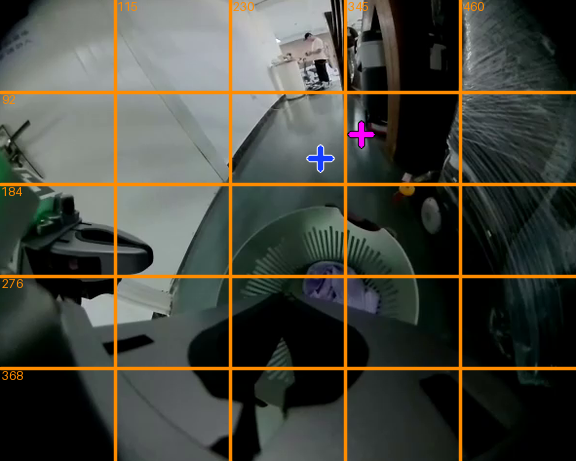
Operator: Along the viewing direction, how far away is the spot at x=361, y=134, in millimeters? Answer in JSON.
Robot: {"value_mm": 901}
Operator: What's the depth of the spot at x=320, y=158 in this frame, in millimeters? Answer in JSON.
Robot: {"value_mm": 877}
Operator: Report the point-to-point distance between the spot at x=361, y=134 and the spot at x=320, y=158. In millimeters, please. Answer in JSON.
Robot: {"value_mm": 411}
